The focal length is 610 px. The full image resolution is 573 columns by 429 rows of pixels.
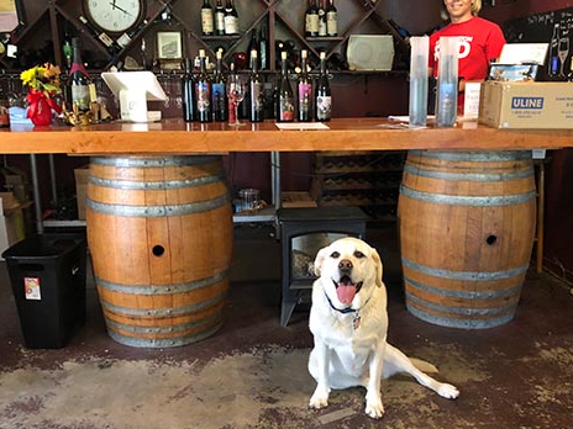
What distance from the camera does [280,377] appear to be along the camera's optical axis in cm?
249

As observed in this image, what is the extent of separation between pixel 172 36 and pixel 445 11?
7.01ft

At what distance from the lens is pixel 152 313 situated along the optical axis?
2755 mm

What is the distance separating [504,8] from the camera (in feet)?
14.6

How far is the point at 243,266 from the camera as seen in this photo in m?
4.02

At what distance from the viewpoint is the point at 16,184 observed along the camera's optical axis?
181 inches

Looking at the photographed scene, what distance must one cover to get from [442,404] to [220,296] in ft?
3.82

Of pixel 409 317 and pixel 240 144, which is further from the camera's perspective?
pixel 409 317

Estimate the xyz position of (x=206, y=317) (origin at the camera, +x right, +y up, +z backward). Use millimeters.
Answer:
(-376, -489, -2875)

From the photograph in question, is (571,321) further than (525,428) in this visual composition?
Yes

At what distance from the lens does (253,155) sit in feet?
17.2

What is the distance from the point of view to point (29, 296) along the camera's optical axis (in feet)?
8.93

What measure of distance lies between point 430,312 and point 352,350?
0.96 metres

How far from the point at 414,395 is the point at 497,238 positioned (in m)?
0.90

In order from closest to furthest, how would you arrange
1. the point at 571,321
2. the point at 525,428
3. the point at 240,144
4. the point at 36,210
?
1. the point at 525,428
2. the point at 240,144
3. the point at 571,321
4. the point at 36,210

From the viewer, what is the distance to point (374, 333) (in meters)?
2.16

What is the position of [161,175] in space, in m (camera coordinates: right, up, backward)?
(-0.53, 0.16, -2.61)

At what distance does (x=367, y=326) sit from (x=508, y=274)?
3.55 ft

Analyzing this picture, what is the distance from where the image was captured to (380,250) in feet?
14.0

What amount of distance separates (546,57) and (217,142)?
93.1 inches

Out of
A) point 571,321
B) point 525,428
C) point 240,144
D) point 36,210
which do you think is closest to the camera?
point 525,428

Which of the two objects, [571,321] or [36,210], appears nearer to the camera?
[571,321]

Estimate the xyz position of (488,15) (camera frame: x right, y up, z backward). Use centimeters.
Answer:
(157, 155, -474)
